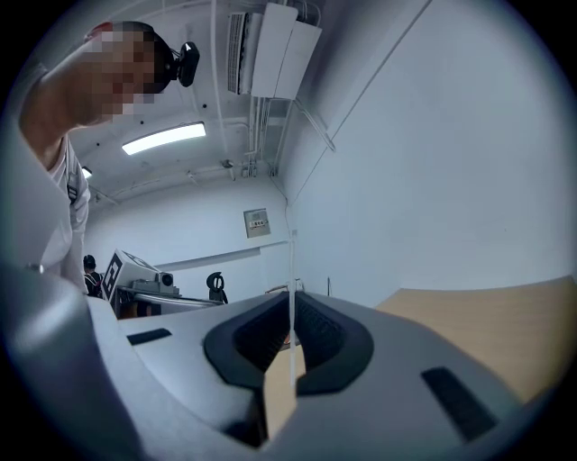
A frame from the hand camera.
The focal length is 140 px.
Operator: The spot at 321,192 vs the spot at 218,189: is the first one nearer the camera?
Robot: Yes
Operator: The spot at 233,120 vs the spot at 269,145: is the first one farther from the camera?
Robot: No
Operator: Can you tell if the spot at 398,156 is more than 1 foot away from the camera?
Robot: Yes
